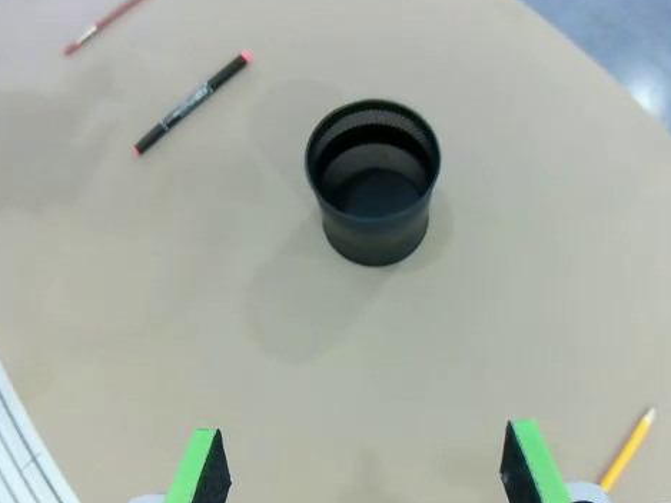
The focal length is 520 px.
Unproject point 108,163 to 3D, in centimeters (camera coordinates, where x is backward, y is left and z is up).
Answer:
(-44.5, 21.0, 8.4)

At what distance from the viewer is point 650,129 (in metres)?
0.405

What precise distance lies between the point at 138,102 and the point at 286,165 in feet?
0.560

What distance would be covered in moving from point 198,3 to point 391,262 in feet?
1.138

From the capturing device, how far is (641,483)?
0.319m

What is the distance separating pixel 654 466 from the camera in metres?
0.321

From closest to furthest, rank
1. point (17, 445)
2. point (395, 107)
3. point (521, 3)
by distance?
point (395, 107) < point (521, 3) < point (17, 445)

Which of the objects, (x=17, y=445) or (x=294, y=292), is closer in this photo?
(x=294, y=292)

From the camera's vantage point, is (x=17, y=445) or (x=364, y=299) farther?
(x=17, y=445)

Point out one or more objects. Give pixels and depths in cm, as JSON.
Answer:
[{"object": "holder", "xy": [375, 186], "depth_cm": 40.1}]

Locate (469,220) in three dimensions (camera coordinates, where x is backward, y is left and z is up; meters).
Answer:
(-0.395, -0.104, 0.025)

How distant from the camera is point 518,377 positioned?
0.355m

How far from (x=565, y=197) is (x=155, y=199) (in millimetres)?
343

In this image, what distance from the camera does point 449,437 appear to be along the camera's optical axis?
13.70 inches

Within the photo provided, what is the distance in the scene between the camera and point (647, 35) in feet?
5.046

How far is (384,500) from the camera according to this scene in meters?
0.339

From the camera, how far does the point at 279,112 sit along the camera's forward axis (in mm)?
441

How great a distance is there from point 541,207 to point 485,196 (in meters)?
0.047
